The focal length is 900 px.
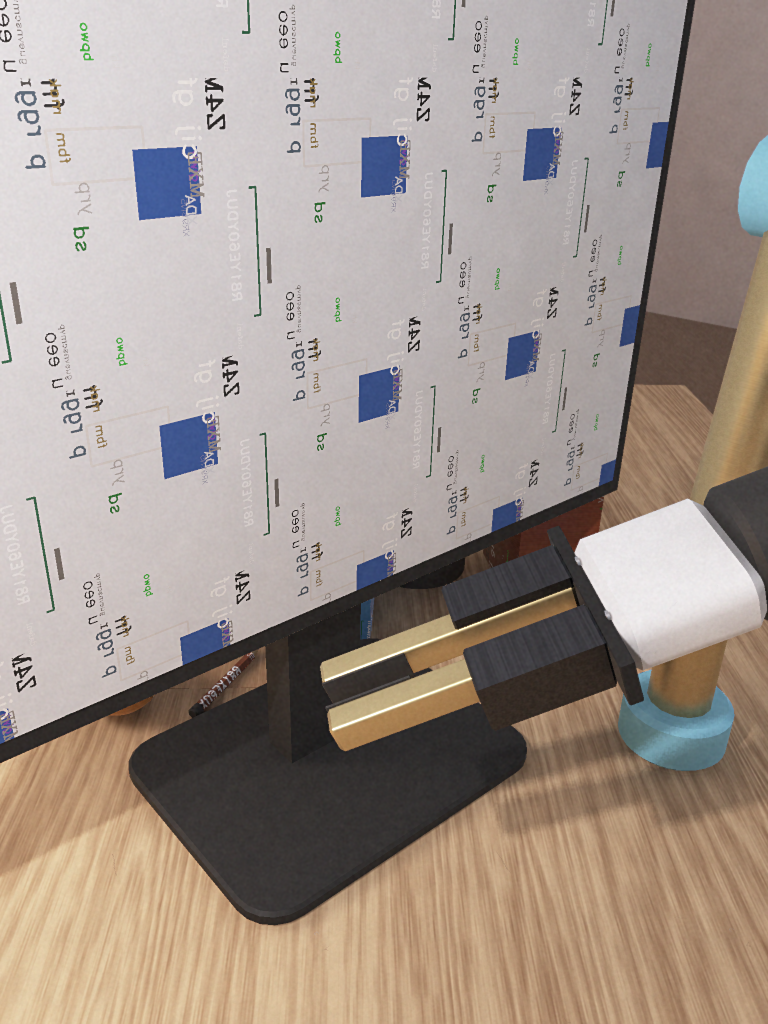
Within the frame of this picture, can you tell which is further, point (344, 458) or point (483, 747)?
point (483, 747)

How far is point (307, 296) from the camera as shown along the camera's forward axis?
0.433 m

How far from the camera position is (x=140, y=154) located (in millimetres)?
355

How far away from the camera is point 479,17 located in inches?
17.29

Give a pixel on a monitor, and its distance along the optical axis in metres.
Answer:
[304,371], 0.449 metres

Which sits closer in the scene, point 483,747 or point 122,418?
point 122,418

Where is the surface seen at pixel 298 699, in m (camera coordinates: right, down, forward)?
(-0.052, 0.115, 0.552)

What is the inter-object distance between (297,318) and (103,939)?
1.095 feet

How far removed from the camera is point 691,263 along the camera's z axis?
3975 millimetres

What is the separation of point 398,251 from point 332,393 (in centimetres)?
8.0

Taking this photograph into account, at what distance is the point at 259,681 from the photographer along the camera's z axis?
0.658 m

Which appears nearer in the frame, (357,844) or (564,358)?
(357,844)

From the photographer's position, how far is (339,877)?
1.619 ft

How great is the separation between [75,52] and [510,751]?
0.457m

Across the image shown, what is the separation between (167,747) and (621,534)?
34.7 cm

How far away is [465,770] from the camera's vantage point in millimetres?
569

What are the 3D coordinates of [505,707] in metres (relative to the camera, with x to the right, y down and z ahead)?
(0.047, 0.075, 0.345)

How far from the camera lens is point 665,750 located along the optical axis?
1.898ft
